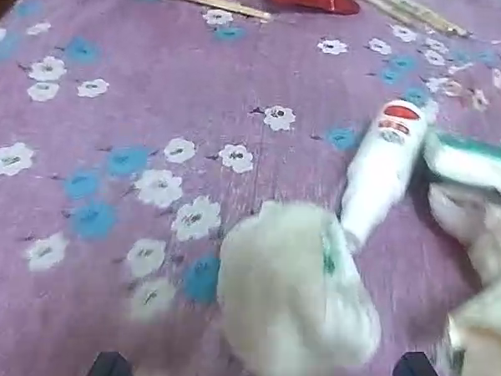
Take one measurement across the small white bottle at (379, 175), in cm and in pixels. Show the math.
Physical size ≈ 2.9 cm
Edge pixels: (352, 162), (405, 189)
Apparent size = √((405 - 352)² + (189 - 162)²) = 59 px
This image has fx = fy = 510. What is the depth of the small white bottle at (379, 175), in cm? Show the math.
Depth = focal length × physical size / apparent size = 510 × 2.9 / 59 = 25.1 cm
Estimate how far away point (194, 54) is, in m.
0.33
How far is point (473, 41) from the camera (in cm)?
40.8
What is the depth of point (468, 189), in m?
0.23
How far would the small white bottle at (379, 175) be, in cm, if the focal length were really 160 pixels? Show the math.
Depth = focal length × physical size / apparent size = 160 × 2.9 / 59 = 7.9 cm
